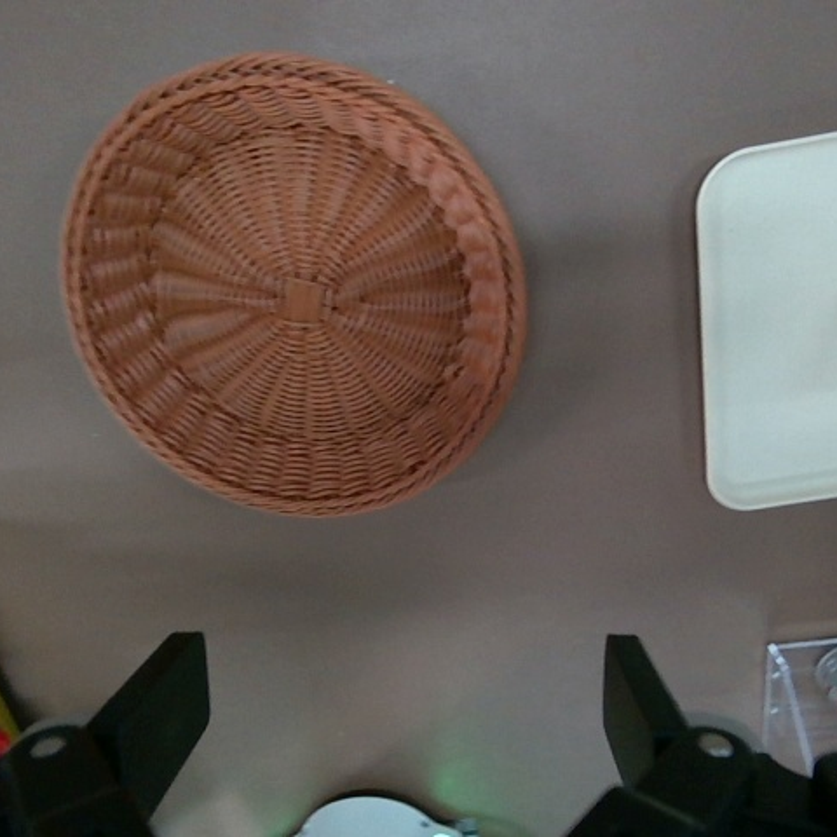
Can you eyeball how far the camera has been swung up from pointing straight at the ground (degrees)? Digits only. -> 23
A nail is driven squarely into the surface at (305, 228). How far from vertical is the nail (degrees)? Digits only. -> 5
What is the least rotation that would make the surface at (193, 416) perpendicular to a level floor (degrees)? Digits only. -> 32
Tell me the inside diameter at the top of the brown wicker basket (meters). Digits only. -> 0.274
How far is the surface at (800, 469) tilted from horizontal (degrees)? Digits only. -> 1
